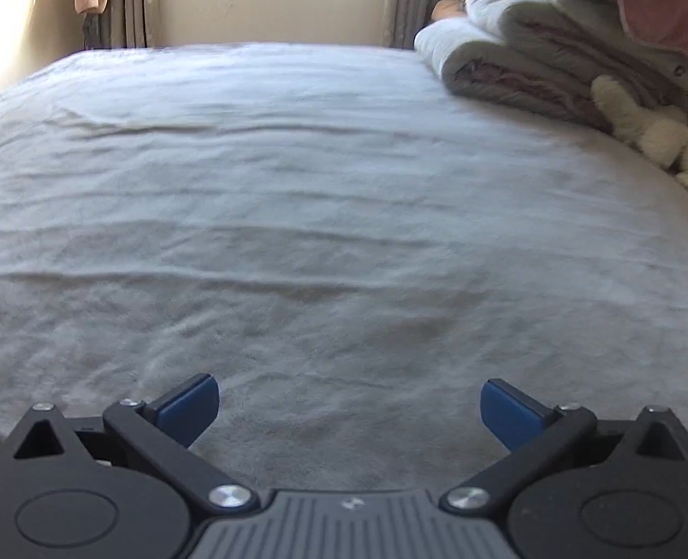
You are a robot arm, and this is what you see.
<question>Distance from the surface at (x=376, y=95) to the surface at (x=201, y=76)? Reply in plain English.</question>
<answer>A string stretched from the surface at (x=201, y=76) to the surface at (x=376, y=95) would measure 39.3cm.</answer>
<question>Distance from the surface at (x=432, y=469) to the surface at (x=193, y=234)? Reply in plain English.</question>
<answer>A string stretched from the surface at (x=193, y=234) to the surface at (x=432, y=469) would measure 20.5cm.</answer>
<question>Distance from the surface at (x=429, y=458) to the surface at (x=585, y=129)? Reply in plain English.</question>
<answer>A string stretched from the surface at (x=585, y=129) to the surface at (x=429, y=458) would measure 70.9cm.</answer>
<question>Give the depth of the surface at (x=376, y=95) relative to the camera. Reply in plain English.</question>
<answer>In camera coordinates, the surface at (x=376, y=95) has a depth of 62.9cm.</answer>
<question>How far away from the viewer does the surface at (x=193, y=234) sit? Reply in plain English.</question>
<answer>The camera is separated from the surface at (x=193, y=234) by 25.8cm.</answer>
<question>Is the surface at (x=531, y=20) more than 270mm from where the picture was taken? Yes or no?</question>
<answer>yes</answer>
